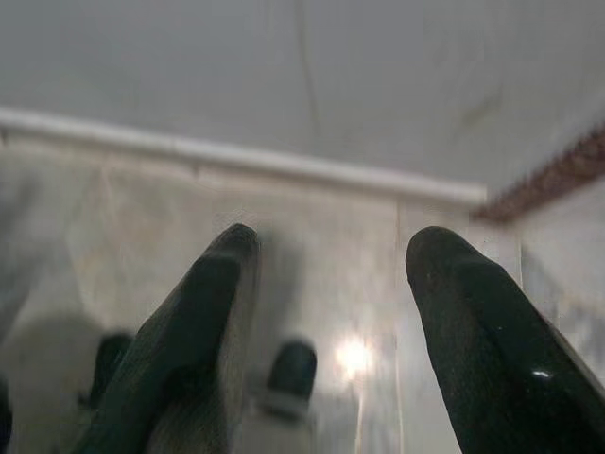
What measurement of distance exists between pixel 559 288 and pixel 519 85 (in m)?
0.431

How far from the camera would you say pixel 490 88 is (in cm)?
36.7

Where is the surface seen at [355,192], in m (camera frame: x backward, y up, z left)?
(-0.663, 0.053, -0.089)

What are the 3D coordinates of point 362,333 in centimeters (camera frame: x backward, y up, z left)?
(-63.6, -18.3, -9.6)

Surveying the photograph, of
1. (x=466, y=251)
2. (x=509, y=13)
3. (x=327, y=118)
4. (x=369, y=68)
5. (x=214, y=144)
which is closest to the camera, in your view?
(x=466, y=251)

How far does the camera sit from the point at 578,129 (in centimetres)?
38.4

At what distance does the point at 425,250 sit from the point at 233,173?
2.078 feet

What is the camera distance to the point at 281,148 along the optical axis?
0.579 meters

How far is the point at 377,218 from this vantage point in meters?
0.683

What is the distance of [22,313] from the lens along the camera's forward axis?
25.13 inches

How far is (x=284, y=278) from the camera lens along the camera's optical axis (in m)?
0.657

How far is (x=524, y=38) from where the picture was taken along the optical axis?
30.3cm

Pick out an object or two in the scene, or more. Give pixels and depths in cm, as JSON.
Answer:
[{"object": "tiled floor", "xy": [312, 245], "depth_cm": 67.1}]

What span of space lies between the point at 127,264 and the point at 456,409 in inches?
26.60

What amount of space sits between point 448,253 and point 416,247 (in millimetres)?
15

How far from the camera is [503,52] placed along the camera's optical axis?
32.1 cm

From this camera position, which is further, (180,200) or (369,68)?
(180,200)
